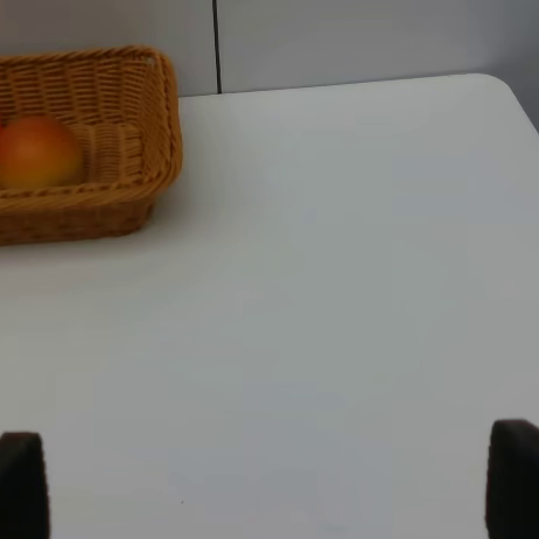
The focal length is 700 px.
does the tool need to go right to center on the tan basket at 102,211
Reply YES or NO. NO
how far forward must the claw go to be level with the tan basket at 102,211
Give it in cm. 39.7 cm
